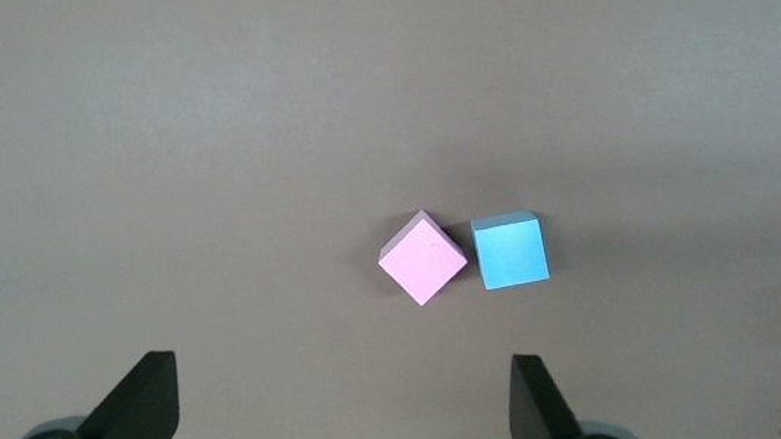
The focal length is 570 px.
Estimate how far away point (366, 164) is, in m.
0.601
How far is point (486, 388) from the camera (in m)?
0.615
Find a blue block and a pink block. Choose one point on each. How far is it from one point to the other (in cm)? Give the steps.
Blue block: pixel (509, 239), depth ~ 54.1 cm
Pink block: pixel (421, 258), depth ~ 54.6 cm
Offset in the image plane ~ 8.5 cm
Depth offset = 54.6 - 54.1 = 0.5 cm
Distance = sqrt(offset in the image plane**2 + depth offset**2) = sqrt(8.5**2 + 0.5**2) = 8.5 cm
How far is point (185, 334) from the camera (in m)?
0.628
